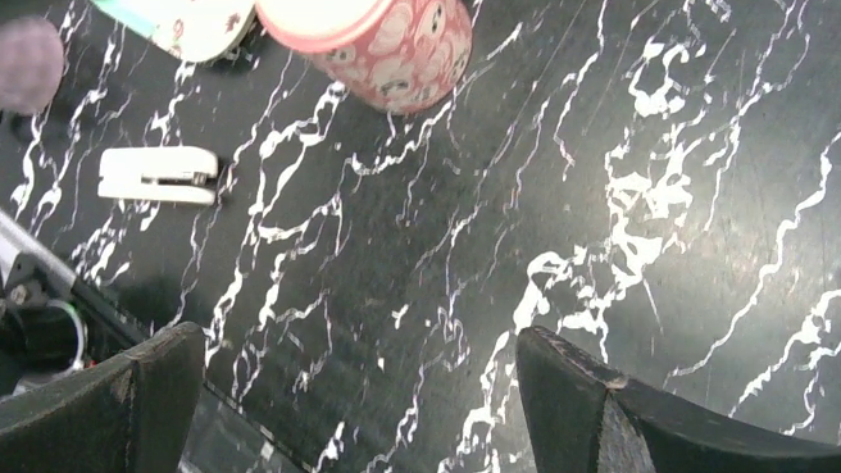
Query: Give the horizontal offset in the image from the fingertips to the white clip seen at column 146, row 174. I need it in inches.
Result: Maybe 7 inches to the left.
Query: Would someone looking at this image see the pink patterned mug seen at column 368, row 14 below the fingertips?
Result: No.
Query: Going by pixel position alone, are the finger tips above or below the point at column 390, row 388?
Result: The finger tips appear above the point at column 390, row 388 in the picture.
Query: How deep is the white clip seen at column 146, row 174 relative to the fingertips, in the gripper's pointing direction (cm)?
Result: 25 centimetres more.
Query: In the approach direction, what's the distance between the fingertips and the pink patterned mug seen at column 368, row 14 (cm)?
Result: 17 centimetres in the pointing direction.
